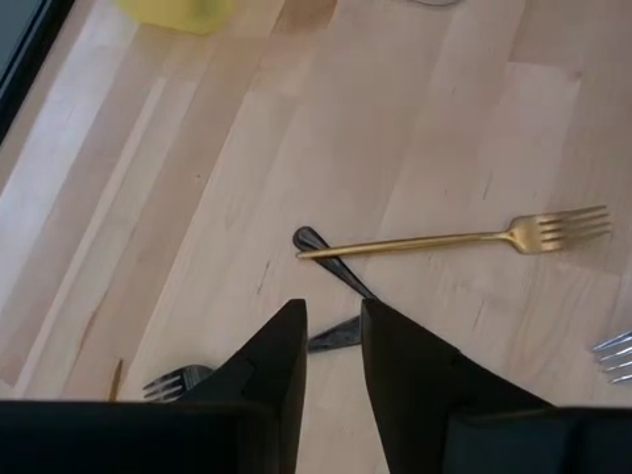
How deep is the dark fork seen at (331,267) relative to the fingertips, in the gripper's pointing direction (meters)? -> Something like 0.173 meters.
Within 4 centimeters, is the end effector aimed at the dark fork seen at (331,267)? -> No.
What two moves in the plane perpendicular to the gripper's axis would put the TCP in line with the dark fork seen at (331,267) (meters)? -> The gripper should go 0.016 meters right and 0.062 meters down.
